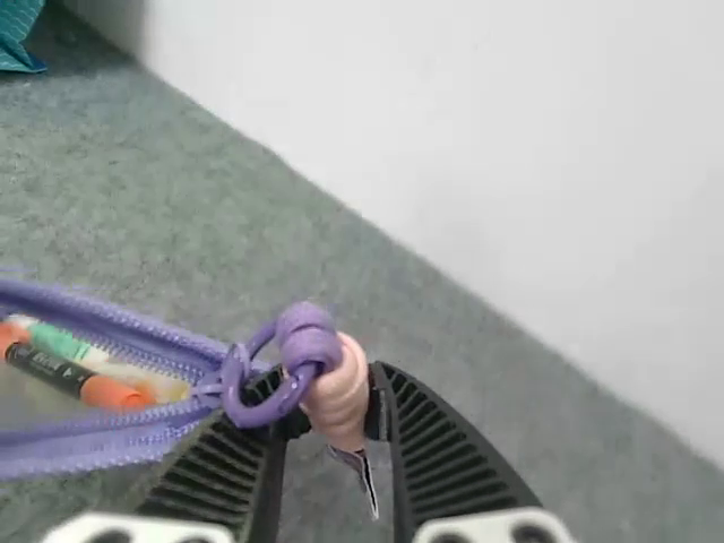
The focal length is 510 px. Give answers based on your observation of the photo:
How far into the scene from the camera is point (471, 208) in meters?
0.424

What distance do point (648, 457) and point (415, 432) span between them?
388mm

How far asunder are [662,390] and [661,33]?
0.896 ft

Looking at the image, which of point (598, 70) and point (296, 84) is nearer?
point (598, 70)

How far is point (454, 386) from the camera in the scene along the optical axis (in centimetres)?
38.2

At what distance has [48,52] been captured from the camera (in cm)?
47.9

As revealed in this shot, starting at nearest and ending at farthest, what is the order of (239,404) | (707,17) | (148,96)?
(239,404) → (707,17) → (148,96)

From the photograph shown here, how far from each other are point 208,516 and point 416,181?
1.253 feet

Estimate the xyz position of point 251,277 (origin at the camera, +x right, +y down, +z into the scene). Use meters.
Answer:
(-0.091, 0.004, 0.382)

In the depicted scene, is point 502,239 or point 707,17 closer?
point 707,17

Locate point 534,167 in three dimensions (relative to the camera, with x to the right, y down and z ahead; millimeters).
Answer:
(121, -78, 384)

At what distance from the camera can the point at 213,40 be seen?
0.466m

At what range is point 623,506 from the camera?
36.5 centimetres

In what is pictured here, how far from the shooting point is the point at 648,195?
35.5cm

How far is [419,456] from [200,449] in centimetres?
3.9

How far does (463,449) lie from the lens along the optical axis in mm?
92

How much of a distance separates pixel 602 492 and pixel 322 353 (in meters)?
0.342

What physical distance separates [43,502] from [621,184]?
15.47 inches

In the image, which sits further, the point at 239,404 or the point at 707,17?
the point at 707,17

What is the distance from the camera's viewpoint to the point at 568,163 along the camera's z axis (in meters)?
0.371

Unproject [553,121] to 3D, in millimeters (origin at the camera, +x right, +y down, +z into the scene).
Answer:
(128, -106, 362)

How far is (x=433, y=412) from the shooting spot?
0.334 feet

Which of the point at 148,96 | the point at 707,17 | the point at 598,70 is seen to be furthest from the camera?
the point at 148,96
